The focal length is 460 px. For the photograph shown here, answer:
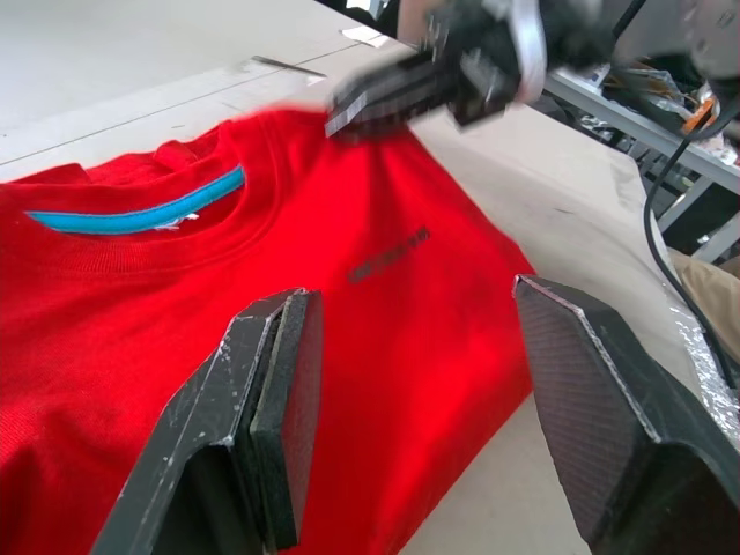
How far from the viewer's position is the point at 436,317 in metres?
0.178

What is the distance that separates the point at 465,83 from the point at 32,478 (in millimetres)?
197

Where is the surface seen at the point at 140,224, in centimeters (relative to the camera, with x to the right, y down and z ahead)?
(-8.8, -1.9, 17.5)

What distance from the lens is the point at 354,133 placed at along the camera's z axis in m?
0.215

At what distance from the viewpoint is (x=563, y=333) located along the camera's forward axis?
7.6 cm

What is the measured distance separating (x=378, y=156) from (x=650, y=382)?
172 millimetres

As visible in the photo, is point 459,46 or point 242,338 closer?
point 242,338

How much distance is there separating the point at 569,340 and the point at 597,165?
1.703 ft

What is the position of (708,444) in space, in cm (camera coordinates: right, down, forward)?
(4.0, 2.0, 5.4)

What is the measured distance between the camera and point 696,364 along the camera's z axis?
28.7 cm

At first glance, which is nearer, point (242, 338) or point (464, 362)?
point (242, 338)

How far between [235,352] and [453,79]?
0.562ft

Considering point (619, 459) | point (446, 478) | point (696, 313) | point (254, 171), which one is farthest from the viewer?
point (696, 313)

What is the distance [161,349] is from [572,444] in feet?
0.394

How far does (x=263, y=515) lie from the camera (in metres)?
0.062

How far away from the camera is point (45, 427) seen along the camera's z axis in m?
0.107

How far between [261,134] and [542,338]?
16.3cm

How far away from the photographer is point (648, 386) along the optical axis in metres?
0.061

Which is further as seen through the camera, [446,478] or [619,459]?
[446,478]

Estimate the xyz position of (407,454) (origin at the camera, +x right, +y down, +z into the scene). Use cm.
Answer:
(1.1, 5.5, 13.8)

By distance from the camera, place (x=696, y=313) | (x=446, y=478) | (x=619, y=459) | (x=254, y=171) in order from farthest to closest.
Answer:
(x=696, y=313) > (x=254, y=171) > (x=446, y=478) > (x=619, y=459)

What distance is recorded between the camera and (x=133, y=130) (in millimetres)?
251

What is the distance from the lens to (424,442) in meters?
0.143
